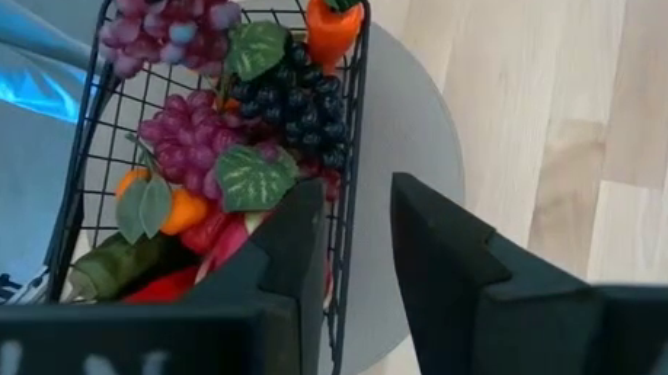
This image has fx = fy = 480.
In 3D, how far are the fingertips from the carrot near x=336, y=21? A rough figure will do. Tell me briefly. The gap between the jaw tips and the carrot near x=336, y=21 is about 24 cm.
